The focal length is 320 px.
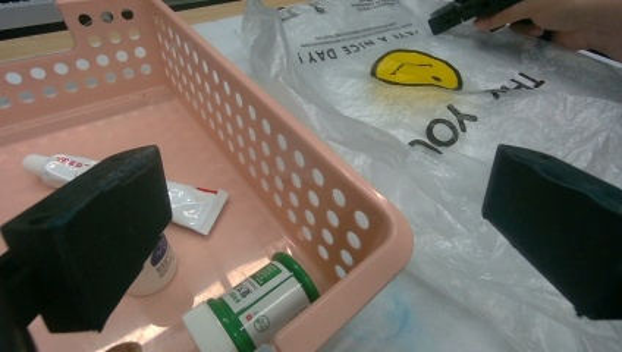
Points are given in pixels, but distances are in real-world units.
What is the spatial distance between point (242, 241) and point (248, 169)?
0.049m

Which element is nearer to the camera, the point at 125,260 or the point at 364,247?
the point at 125,260

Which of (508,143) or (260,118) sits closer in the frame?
(260,118)

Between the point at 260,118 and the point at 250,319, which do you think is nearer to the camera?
the point at 250,319

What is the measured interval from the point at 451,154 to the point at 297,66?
0.180m

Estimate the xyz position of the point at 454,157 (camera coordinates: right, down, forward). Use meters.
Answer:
(0.122, -0.016, 0.271)

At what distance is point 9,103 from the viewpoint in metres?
0.243

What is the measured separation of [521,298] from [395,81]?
0.759ft

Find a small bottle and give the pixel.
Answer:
[154, 266]

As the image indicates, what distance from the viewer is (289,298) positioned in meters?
0.145

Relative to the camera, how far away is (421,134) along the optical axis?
0.288 m

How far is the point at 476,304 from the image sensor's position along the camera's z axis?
188mm

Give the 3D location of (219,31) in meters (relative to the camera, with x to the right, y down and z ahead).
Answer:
(-0.115, -0.182, 0.397)

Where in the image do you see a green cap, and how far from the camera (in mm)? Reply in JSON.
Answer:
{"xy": [254, 304], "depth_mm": 140}

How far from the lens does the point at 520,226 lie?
0.073 metres

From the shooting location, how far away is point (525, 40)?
417mm

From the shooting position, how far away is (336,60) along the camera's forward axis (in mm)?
346

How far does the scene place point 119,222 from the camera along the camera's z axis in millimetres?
64

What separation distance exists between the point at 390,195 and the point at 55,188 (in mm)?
237
